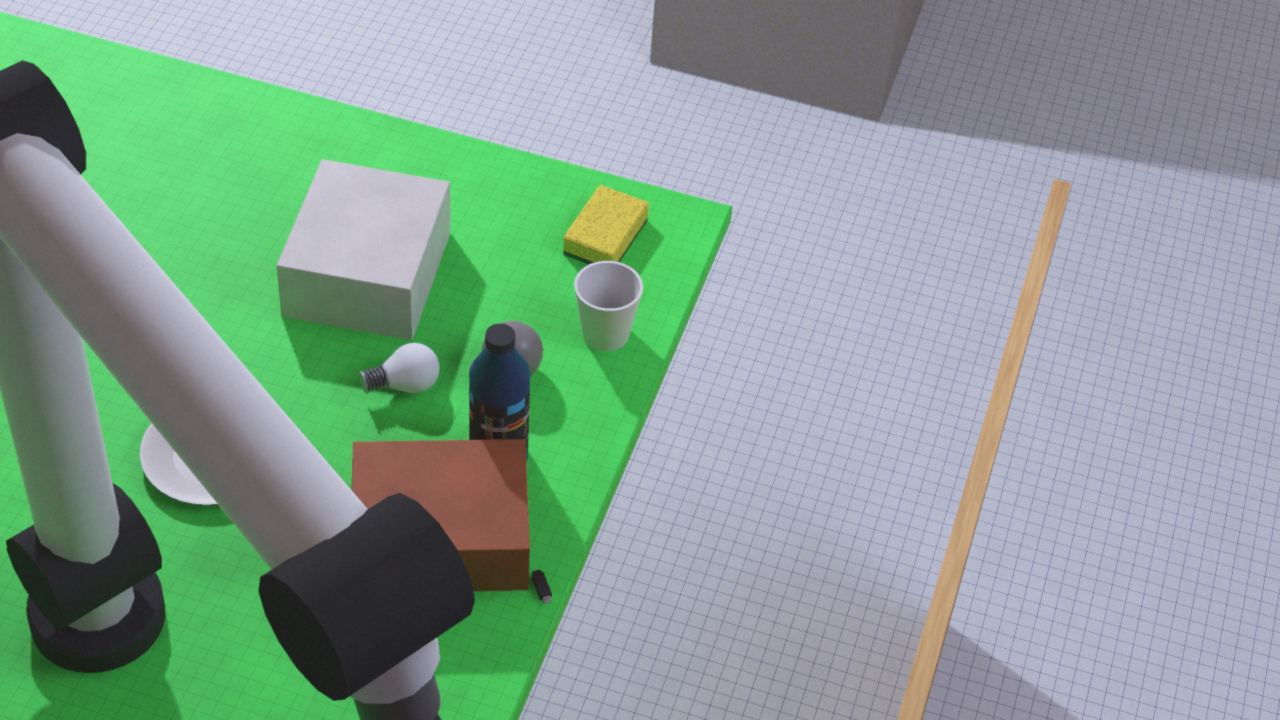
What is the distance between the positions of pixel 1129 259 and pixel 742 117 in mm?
685

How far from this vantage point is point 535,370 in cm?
240.0

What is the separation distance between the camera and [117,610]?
2.132 metres

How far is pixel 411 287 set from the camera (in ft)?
7.858

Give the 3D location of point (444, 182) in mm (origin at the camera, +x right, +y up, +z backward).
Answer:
(-220, 200, -2504)

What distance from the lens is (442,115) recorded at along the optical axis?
12.191ft

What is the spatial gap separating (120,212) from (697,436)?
3.395 feet

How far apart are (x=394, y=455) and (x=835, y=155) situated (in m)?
1.620

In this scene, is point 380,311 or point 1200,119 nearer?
point 380,311

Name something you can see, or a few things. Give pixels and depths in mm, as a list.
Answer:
- box (364, 249): 2428 mm
- bottle (499, 389): 2230 mm

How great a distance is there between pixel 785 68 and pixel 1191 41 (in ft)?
2.523

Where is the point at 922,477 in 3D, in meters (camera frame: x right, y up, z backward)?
(0.414, -0.172, -3.255)

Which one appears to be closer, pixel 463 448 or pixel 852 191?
pixel 463 448

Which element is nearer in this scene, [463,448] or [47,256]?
[47,256]

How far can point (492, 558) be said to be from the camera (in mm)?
2193

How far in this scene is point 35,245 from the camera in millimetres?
1638

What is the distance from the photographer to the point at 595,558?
3125 millimetres

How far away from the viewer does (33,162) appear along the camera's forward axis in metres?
1.667
